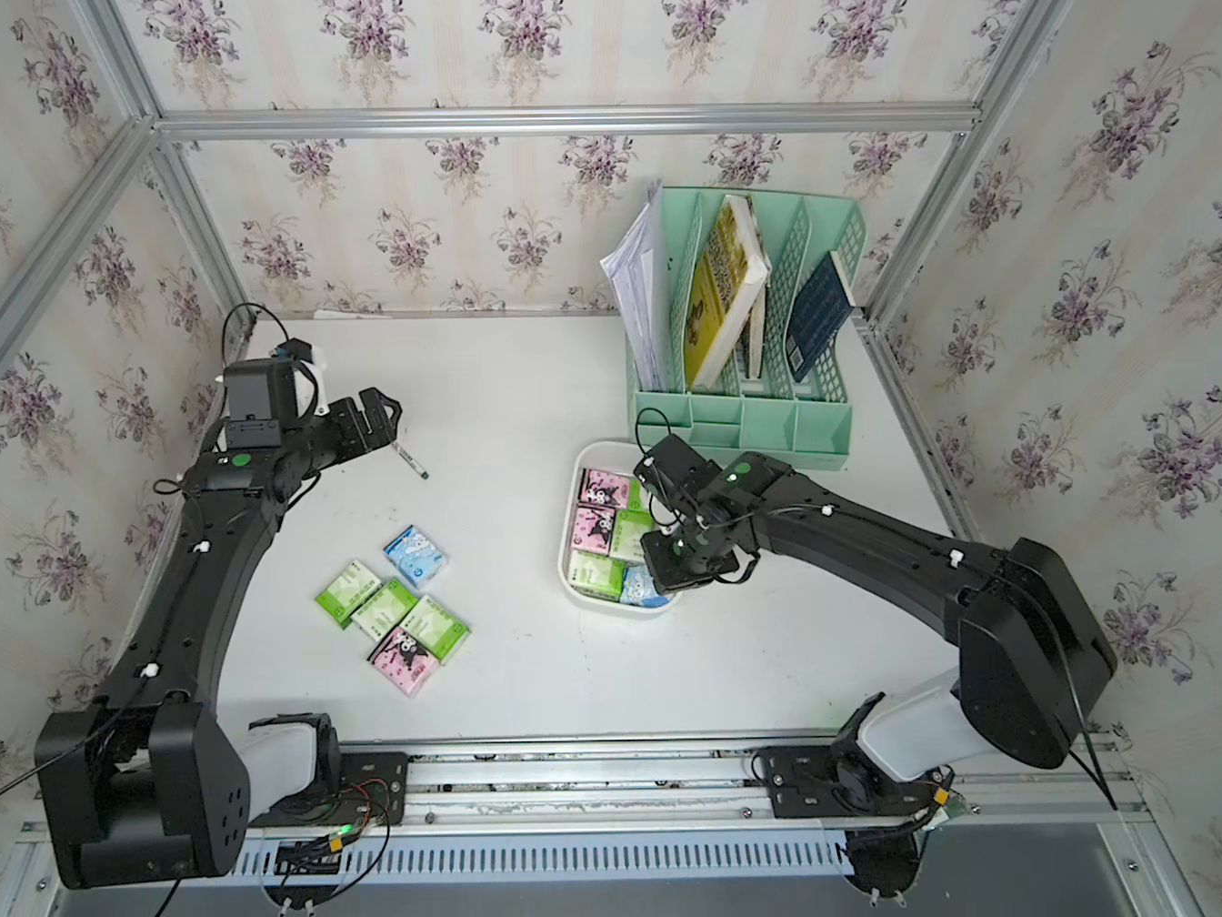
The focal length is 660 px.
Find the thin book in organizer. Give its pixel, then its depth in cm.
(756, 334), 105.3 cm
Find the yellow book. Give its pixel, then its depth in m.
(713, 331), 1.004 m
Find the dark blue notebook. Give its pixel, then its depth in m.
(812, 326), 1.087 m
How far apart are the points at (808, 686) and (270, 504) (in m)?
0.673
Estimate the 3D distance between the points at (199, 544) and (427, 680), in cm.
42.4
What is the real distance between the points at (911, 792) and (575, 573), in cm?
44.4
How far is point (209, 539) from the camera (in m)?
0.503
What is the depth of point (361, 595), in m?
0.866
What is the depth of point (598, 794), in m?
0.753
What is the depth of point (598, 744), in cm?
79.9
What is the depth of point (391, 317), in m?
1.252
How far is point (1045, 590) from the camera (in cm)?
44.4
